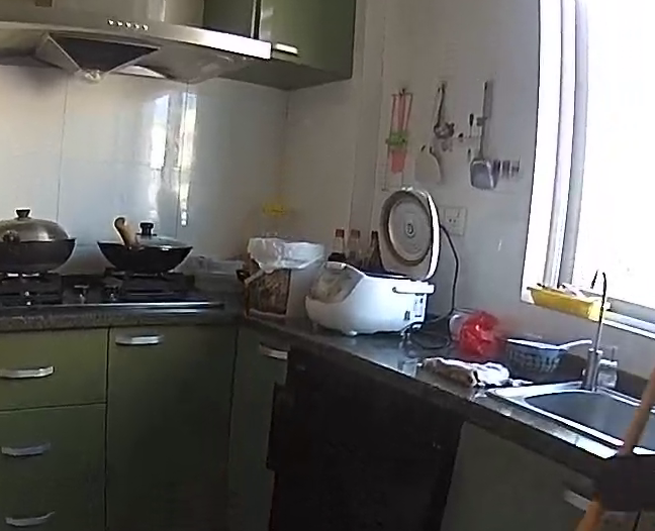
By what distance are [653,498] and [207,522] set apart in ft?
6.304

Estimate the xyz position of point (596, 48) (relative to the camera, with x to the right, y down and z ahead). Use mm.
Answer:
(803, -677, 1656)

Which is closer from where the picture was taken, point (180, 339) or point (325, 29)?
point (180, 339)

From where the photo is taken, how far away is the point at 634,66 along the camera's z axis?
1.559 meters

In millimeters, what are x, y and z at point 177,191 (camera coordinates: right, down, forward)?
(-542, -286, 2259)

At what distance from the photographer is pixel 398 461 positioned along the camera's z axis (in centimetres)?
124.6

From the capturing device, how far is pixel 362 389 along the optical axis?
1364mm

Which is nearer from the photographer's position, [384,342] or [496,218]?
[384,342]

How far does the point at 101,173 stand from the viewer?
207.8 cm

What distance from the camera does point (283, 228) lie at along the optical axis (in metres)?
2.436

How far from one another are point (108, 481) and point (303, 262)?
2.802ft

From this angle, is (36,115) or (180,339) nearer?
(180,339)

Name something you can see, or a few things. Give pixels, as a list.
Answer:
- sink counter (601,416)

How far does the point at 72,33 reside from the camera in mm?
1628

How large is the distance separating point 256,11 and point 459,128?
0.752 metres

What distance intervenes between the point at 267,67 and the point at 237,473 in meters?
1.389

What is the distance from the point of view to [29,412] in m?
1.486

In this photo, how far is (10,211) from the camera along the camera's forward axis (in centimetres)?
188.9
